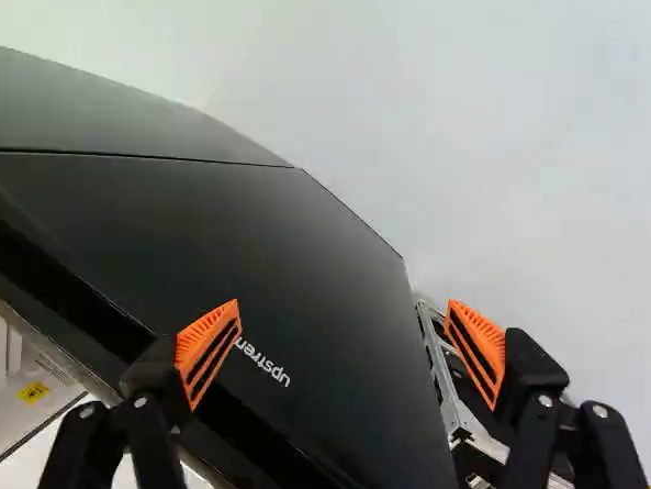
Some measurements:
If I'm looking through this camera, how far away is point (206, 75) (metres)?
The depth is 0.886 metres.
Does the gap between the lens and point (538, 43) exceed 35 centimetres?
yes
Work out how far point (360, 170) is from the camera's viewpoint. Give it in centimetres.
I'd say 85.3 centimetres.
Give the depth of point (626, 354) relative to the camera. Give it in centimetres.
About 80.0 centimetres from the camera.
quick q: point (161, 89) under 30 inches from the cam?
no
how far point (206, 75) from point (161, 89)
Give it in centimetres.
roughly 17.8 centimetres
